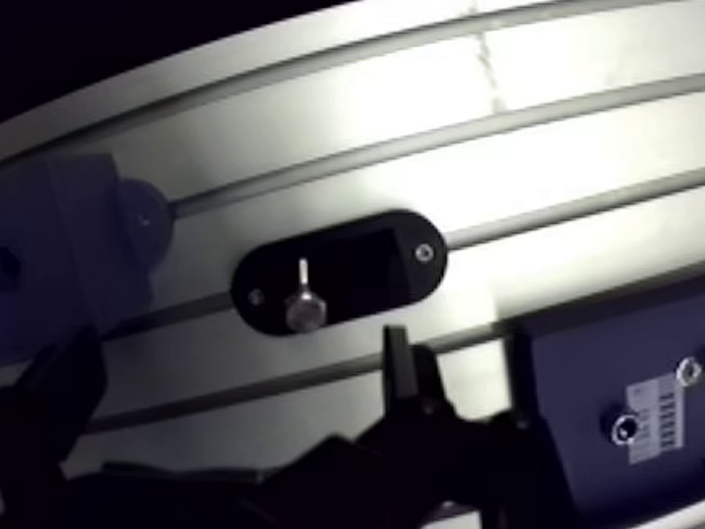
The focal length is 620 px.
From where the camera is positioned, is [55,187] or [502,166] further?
[502,166]

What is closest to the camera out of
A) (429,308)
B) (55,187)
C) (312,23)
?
(55,187)

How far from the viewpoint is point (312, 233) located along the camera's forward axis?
0.966ft

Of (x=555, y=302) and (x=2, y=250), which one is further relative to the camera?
(x=555, y=302)

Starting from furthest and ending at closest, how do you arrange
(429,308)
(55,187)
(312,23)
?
(429,308)
(312,23)
(55,187)

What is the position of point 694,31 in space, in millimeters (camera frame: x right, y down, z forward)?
(181, -124, 275)

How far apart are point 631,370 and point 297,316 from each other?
18.3cm

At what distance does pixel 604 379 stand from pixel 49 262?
0.27 metres

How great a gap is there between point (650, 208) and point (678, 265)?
3.6 cm

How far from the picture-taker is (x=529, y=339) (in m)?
0.28

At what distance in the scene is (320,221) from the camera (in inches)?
11.65

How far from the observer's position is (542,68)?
0.921 ft

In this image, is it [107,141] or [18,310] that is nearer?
[18,310]

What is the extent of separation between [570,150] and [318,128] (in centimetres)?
12.3

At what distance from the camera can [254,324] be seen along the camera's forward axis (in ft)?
0.97

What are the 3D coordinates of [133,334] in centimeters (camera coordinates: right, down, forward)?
(-11.4, 3.6, 30.8)

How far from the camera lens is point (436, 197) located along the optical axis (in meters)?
0.29

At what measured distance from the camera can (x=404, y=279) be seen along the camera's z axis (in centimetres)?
28.9

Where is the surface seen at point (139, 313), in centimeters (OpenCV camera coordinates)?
(-10.3, 2.4, 28.7)

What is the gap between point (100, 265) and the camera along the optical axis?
24.8cm

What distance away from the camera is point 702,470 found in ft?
1.04

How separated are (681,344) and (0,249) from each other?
0.34 m

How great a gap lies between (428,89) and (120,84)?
0.495 ft
